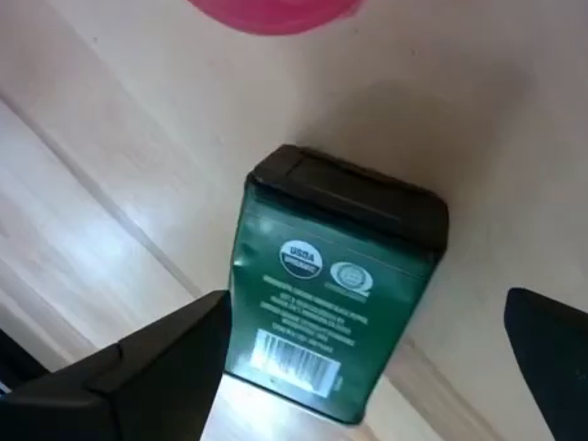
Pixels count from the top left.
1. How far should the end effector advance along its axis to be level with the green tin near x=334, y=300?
1.3cm
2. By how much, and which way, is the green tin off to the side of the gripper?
left: 0.9cm
